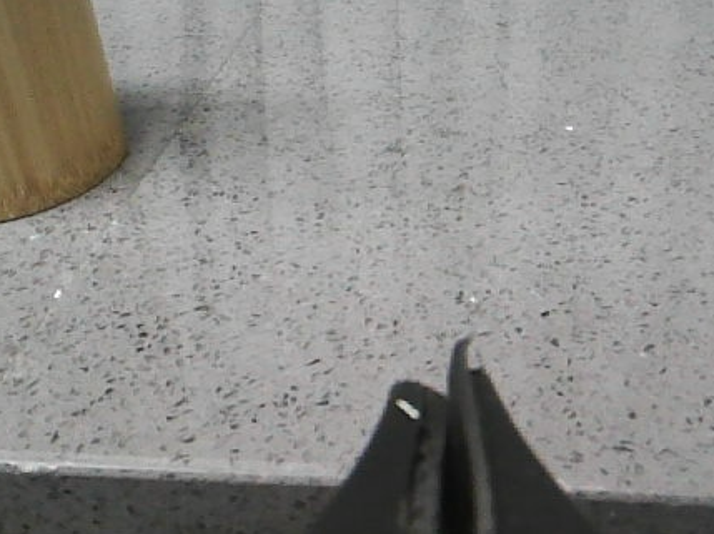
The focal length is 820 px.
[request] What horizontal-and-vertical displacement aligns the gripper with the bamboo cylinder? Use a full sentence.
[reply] For the TCP to aim directly at the bamboo cylinder, the required in-plane correction is 0.128 metres to the left and 0.014 metres up.
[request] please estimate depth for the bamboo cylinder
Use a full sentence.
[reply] The bamboo cylinder appears at a camera distance of 0.245 metres.
